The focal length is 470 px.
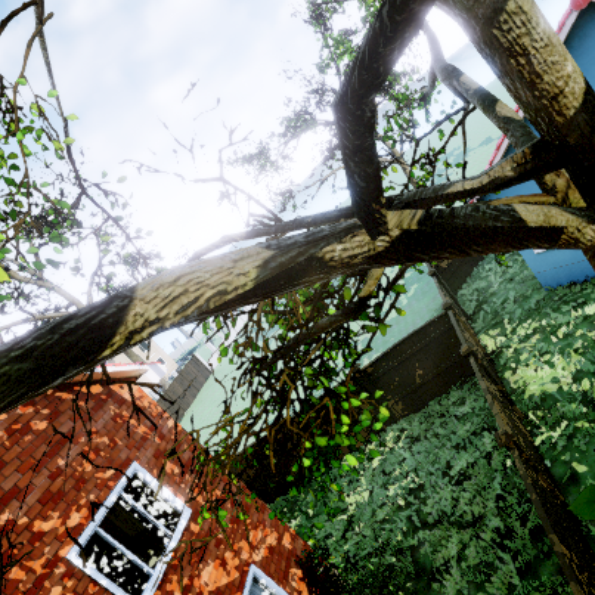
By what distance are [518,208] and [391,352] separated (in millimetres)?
11695

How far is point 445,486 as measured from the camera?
10834 millimetres

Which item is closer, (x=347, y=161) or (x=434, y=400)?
(x=347, y=161)

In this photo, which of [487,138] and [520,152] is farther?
[487,138]

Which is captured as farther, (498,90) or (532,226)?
(498,90)

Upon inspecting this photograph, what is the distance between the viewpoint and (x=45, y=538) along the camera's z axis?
670 cm

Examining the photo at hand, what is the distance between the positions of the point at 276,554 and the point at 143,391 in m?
4.30

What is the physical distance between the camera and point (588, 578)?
5502mm

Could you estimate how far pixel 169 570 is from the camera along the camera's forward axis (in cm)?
770

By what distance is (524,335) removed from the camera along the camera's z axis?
1363 cm

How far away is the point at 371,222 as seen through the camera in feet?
6.66

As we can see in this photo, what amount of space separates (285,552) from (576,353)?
338 inches

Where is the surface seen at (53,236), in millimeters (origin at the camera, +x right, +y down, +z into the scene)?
(-2753, -682, 5921)

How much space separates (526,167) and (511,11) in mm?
951

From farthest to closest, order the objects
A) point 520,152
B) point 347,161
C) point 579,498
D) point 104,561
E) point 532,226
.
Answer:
point 104,561 > point 520,152 > point 532,226 > point 347,161 > point 579,498

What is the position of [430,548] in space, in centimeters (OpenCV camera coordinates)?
(294, 550, 984)

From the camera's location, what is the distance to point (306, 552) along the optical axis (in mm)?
10039

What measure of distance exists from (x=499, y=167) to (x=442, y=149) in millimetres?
4003

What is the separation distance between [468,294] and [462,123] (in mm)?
13242

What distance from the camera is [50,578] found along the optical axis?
6422 mm

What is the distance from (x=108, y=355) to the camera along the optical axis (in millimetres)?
1632

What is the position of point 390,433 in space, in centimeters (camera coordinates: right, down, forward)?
(299, 429, 1444)

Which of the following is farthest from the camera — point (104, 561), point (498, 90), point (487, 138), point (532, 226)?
point (498, 90)
